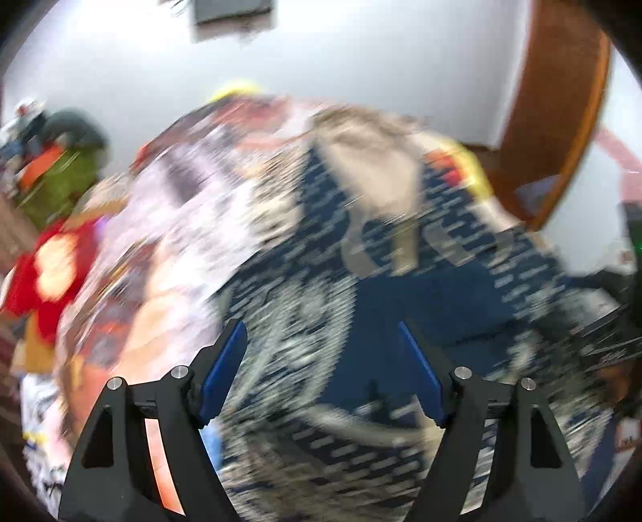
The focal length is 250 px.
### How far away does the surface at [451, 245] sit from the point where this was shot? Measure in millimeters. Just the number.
293

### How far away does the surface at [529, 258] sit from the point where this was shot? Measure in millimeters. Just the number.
260

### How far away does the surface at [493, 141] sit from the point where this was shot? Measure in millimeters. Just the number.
1673

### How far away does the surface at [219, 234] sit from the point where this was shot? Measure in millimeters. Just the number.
333

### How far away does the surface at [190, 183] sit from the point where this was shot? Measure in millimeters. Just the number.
428

